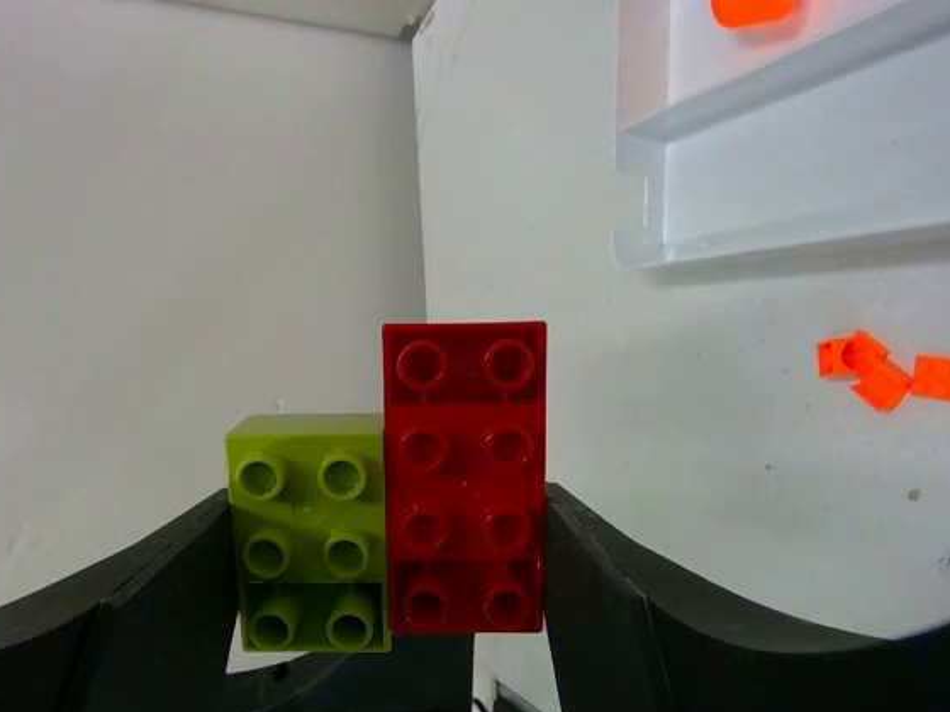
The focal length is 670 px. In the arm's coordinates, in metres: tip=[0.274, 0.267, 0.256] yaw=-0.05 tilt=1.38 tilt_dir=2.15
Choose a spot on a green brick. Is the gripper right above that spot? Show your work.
Green brick: at (304, 473)
Where the gripper would land: right of the picture
Error right in the picture ≈ 0.015 m, ignoring height (the point only appears left of the landing spot because of the viewpoint)
Error up in the picture ≈ 0.007 m
Picture right, in the arm's axes = (cos(yaw), sin(yaw)) = (cos(-0.05), sin(-0.05)) = (0.999, -0.050)
Picture up, in the arm's axes = (-sin(yaw), cos(yaw)) = (0.050, 0.999)
Move = error right × picture right + error up × picture up = 0.015 × (0.999, -0.050) + 0.007 × (0.050, 0.999) = (0.015, 0.006) m
Target = tip + move = (0.274, 0.267) + (0.015, 0.006) = (0.289, 0.273) m
Distance to move = √(0.015² + 0.006²) = 0.016 m
Lined up (within 0.02 m)? 0.016 < 0.02, so yes
